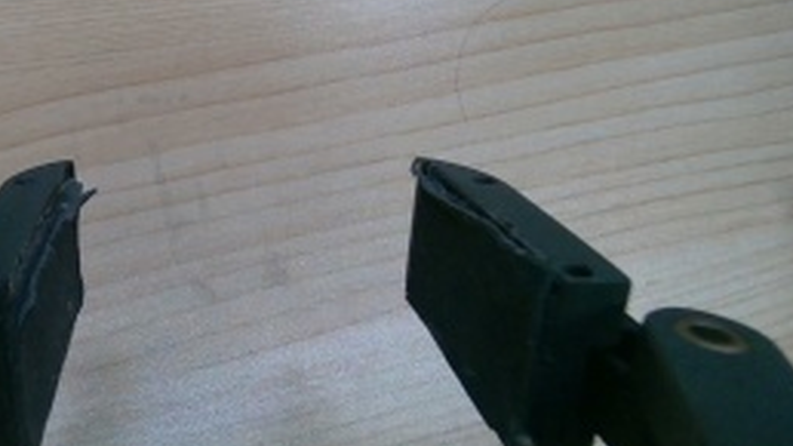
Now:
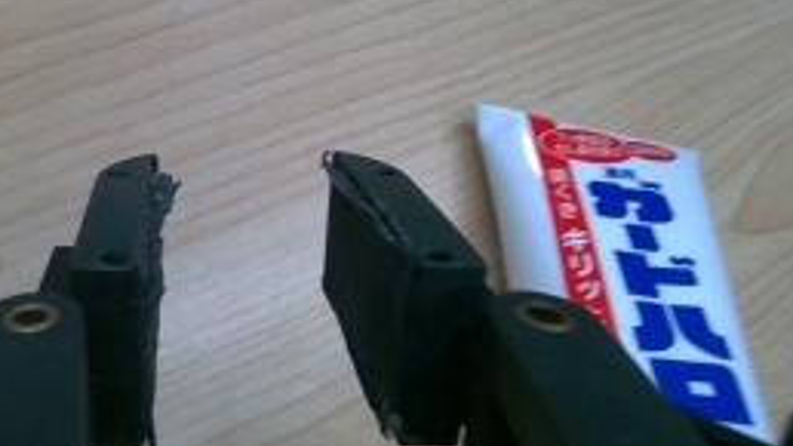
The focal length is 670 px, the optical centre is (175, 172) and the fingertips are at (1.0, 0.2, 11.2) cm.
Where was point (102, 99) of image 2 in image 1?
[391, 123]
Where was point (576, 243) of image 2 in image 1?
out of view
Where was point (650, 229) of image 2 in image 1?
out of view
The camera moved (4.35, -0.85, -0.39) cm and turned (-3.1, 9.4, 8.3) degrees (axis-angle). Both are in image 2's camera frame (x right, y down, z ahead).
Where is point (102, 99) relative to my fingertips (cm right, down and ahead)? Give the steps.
Match in image 1: (391, 123)
Lens distortion: small
Without the rotation = (391, 123) rotated by (3.1, -9.4, -8.3) degrees = (265, 67)
Disparity in x = 265 - 102 = 163 px
Pixels from centre = 265 - 175 = 90 px
Depth = (focal length · move right - pixels from centre · move ahead) / disparity = (670 · 4.35 - 90 · (-0.39)) / 163 = (2914.5 - (-35.1)) / 163 = 2949.6 / 163 = 18.1 cm
Right of the camera = (x - centre x) · depth / focal length = (102 - 175) · 18.1 / 670 = -2.0 cm
Down from the camera = (y - centre y) · depth / focal length = (99 - 172) · 18.1 / 670 = -2.0 cm
Offset = (right, down, depth) - fingertips = (-2.0, -2.0, 18.1) - (1.0, 0.2, 11.2) = (-3.0, -2.2, 6.9) cm
Between the fingers? no
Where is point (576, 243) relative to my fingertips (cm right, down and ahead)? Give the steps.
Match in image 1: out of view, so can't triangulate
Estimated depth ≈ 14.5 cm
Right of the camera = (x - centre x) · depth / focal length = (576 - 175) · 14.5 / 670 = 8.7 cm
Down from the camera = (y - centre y) · depth / focal length = (243 - 172) · 14.5 / 670 = 1.5 cm
Offset = (right, down, depth) - fingertips = (8.7, 1.5, 14.5) - (1.0, 0.2, 11.2) = (7.7, 1.3, 3.3) cm
Between the fingers? no
